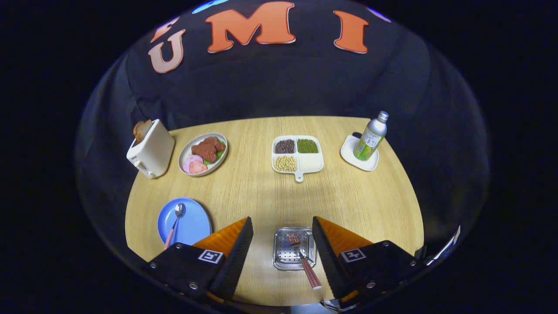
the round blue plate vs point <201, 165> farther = point <201, 165>
